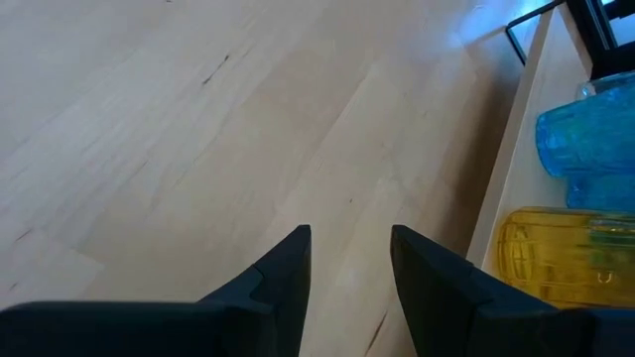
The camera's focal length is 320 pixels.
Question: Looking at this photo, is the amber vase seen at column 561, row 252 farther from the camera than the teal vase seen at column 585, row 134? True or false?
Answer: False.

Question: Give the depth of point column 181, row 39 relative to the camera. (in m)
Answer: 0.146m.

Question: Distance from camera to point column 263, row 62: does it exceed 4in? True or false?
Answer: True.

